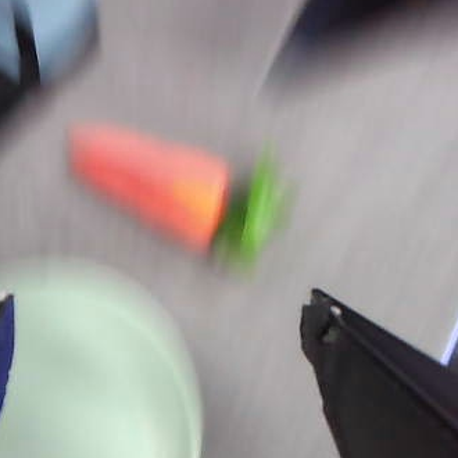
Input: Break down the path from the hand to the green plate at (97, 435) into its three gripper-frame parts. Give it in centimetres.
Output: The arm brings its fingertips to the green plate by translating the gripper 3.7 centimetres to the left, 19.5 centimetres down and 18.1 centimetres forward.
